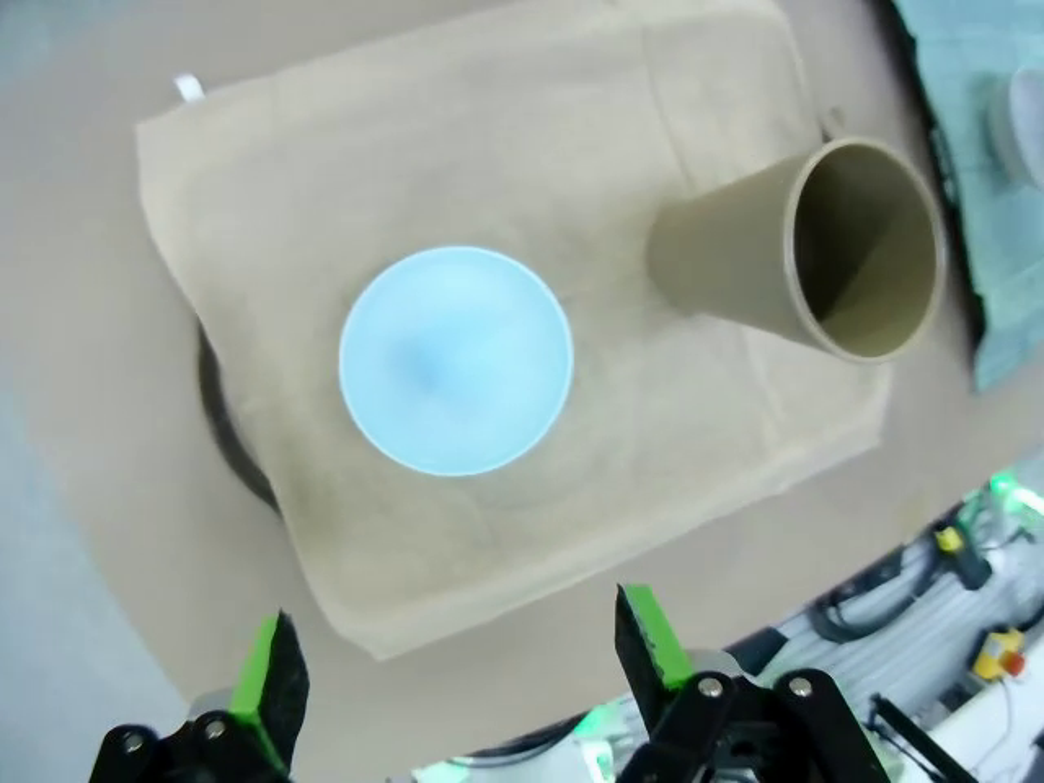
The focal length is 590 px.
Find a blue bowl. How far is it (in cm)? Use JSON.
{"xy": [455, 361], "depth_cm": 30.9}
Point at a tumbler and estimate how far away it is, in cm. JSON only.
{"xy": [816, 252], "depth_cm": 26.7}
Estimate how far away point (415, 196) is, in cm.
31.6
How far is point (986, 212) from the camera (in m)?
0.366
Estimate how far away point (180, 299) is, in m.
0.314
